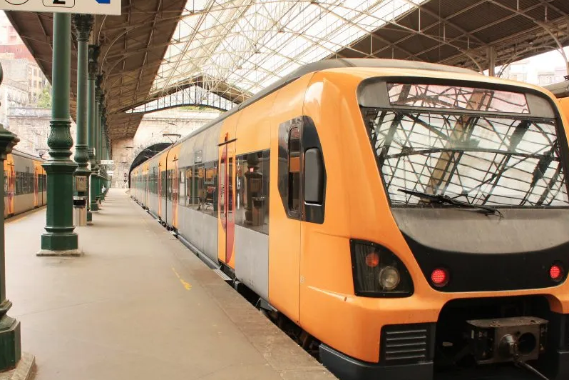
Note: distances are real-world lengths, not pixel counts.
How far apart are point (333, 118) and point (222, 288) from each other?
160 inches

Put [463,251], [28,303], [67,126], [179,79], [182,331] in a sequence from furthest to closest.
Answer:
[179,79]
[67,126]
[28,303]
[182,331]
[463,251]

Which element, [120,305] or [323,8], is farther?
[323,8]

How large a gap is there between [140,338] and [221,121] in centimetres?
538

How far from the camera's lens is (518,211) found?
461cm

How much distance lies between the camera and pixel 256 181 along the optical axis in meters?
6.80

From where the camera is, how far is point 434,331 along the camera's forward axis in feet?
13.6

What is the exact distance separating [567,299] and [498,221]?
772mm

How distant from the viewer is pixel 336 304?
4.31 m

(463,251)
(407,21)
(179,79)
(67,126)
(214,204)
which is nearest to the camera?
(463,251)

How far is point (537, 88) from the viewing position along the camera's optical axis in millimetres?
5123

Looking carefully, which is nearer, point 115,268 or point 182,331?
point 182,331

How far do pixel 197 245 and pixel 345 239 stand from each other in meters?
8.13

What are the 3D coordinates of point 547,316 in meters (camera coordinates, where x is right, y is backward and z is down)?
(2.00, -4.55, 0.96)

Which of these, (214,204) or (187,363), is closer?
(187,363)

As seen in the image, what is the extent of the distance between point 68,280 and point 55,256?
282 cm

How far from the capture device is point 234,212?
8087 mm

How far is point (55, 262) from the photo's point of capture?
10.2 meters

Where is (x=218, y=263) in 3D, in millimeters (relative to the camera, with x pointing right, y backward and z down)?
(-1090, -9742, 1207)

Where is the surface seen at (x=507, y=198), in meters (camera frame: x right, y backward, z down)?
(1.73, -4.67, 0.07)

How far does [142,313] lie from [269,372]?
7.97 ft

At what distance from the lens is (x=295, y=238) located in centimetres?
525

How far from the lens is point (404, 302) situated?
4.08 meters
